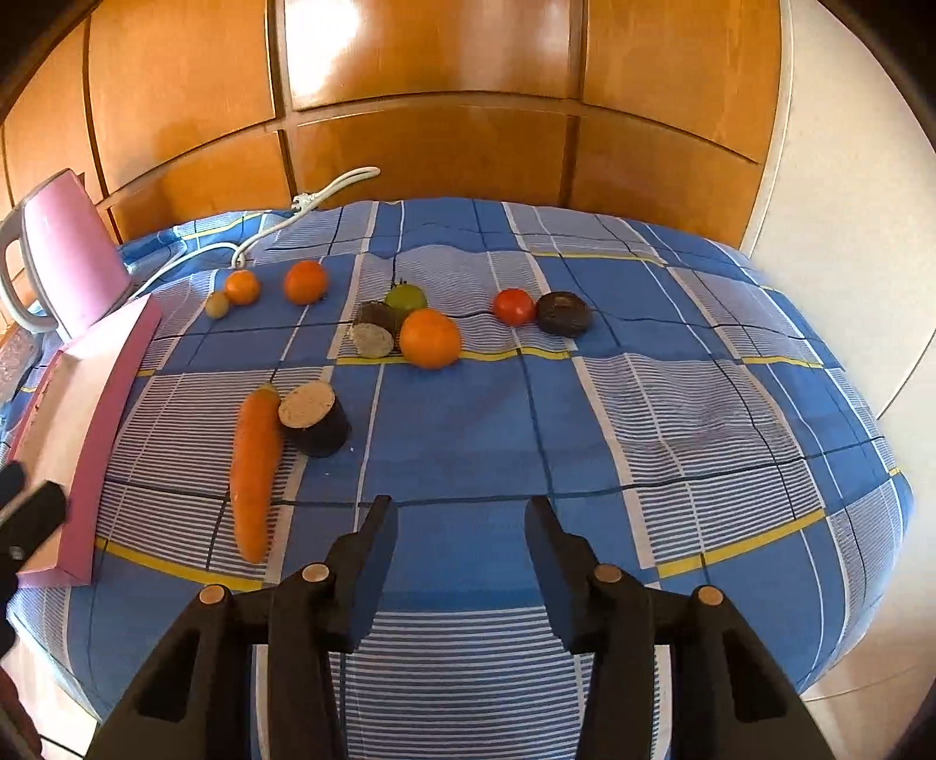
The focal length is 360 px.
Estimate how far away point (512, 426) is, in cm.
19.7
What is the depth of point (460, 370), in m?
0.228
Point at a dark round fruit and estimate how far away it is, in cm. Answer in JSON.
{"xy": [563, 314], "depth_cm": 24.4}
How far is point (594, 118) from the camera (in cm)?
34.5
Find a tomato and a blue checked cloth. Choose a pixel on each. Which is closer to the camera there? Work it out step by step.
Tomato: at (513, 306), depth ≈ 25.0 cm
Blue checked cloth: at (673, 410), depth ≈ 20.5 cm
Comparison: 20.5 < 25.0
Closer: blue checked cloth
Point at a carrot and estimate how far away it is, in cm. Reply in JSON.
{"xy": [253, 468], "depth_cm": 15.5}
